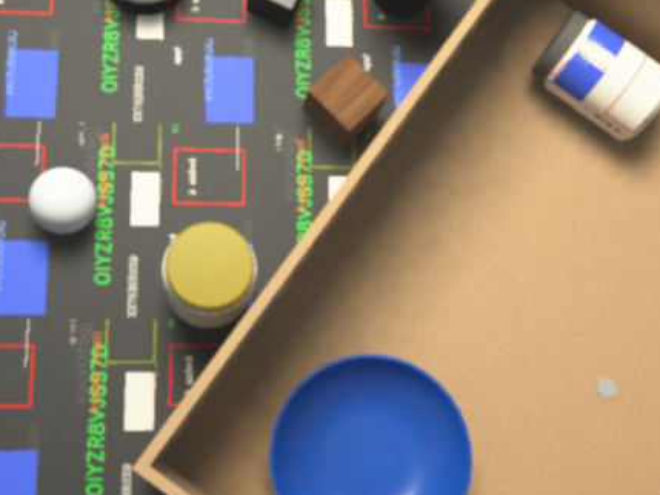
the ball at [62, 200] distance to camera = 0.767 m.
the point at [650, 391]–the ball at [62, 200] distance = 0.553 m.
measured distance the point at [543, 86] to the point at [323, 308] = 0.310 m.
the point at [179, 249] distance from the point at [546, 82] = 0.388 m.
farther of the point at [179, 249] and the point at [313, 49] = The point at [313, 49].
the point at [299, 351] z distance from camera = 0.822 m.
